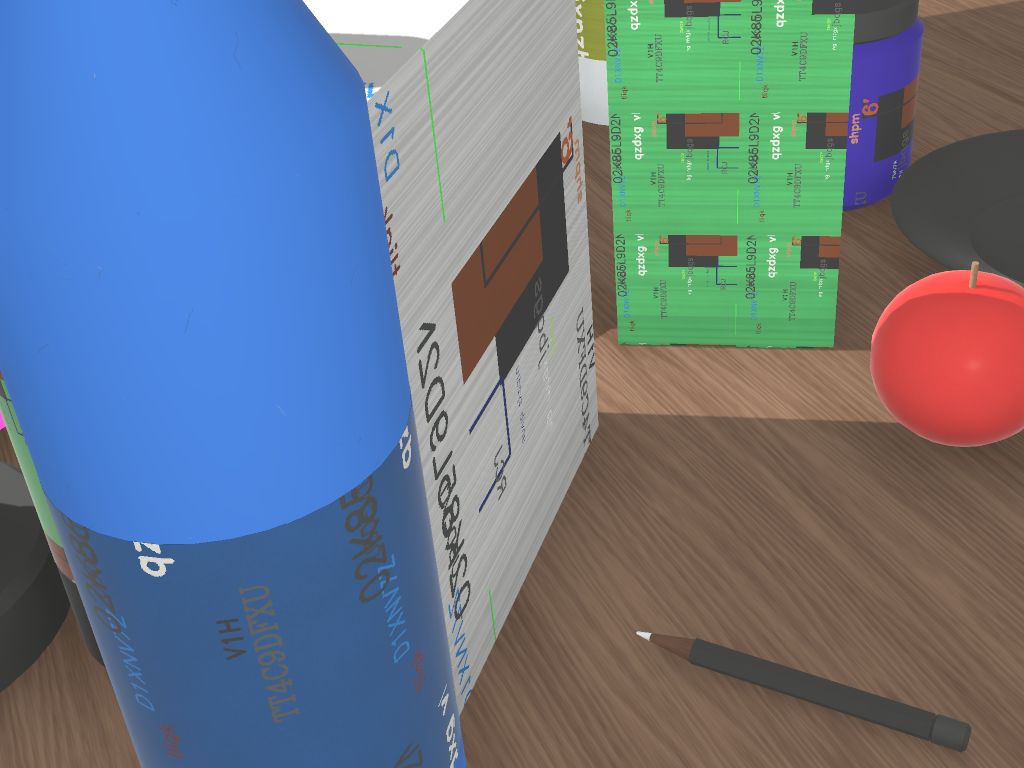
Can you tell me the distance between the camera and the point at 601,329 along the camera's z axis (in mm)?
629

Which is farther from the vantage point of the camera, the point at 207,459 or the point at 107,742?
the point at 107,742

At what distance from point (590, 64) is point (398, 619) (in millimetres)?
525

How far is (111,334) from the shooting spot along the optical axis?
0.851 ft

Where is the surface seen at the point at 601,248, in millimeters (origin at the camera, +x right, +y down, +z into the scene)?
(45, -68, 690)

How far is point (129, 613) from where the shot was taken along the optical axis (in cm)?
30.7

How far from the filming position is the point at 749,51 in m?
0.528

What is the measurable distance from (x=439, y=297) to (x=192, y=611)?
121mm

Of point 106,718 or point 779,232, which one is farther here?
point 779,232

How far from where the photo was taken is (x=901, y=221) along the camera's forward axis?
0.644 meters

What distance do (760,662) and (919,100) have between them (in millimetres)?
467

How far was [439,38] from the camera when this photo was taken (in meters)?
0.359

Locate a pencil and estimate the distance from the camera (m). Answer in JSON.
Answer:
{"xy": [819, 691], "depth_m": 0.433}

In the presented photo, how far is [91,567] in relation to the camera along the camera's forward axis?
1.001ft

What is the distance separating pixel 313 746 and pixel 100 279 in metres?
0.134

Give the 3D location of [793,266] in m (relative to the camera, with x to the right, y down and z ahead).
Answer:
(0.119, -0.050, 0.579)

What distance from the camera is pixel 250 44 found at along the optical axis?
0.829ft

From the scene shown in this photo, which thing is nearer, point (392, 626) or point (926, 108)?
point (392, 626)
